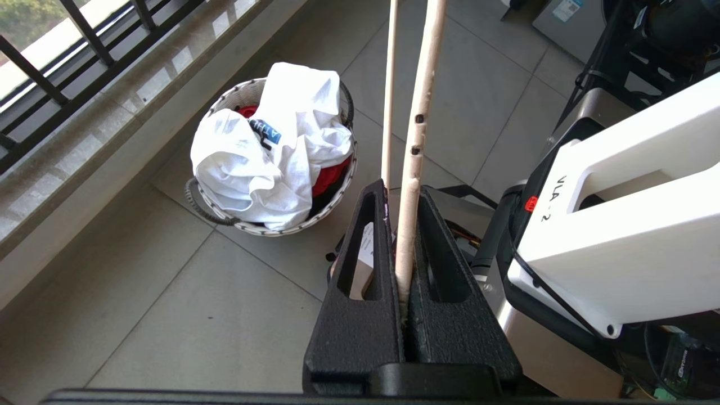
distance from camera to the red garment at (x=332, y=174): 32 inches.
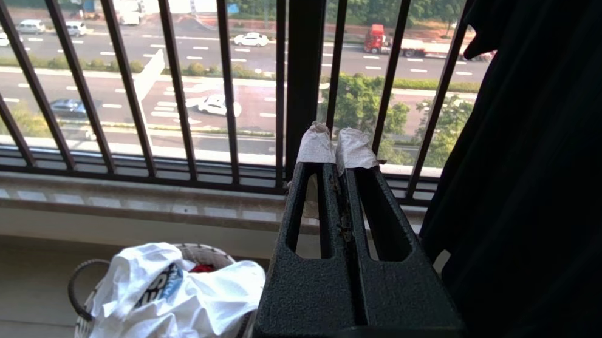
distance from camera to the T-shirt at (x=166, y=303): 32 inches.
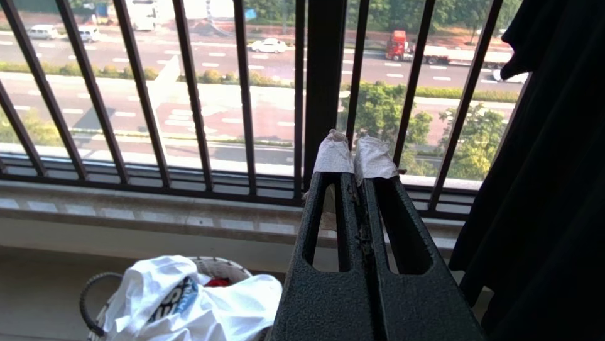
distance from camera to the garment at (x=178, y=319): 32 inches.
